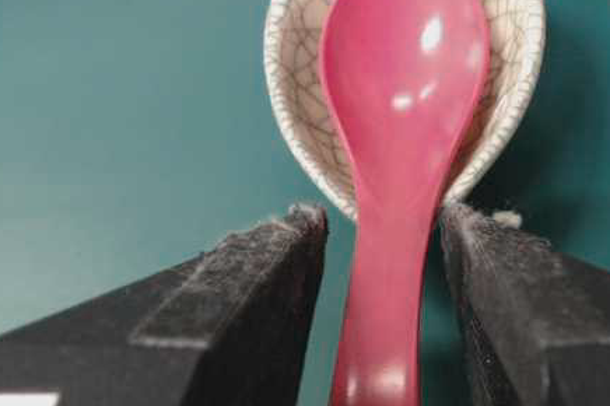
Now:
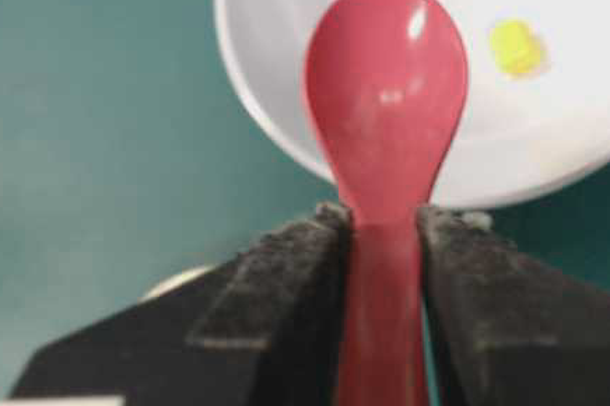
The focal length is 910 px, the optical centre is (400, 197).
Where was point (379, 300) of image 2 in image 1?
moved
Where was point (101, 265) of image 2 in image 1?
out of view
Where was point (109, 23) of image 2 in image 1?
out of view
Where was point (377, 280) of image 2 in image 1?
moved
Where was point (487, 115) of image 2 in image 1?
out of view
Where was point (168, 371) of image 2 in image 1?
on the gripper
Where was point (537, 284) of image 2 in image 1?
on the gripper
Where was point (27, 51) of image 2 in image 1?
out of view
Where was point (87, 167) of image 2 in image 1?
out of view
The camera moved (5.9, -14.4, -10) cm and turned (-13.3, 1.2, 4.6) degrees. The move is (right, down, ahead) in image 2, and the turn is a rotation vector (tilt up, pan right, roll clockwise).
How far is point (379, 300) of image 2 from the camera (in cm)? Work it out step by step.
Same point in image 1: it moved, so can't triangulate
Estimated depth ~ 15.8 cm
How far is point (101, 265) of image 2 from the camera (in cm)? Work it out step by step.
Same point in image 1: out of view, so can't triangulate
Estimated depth ~ 33.1 cm
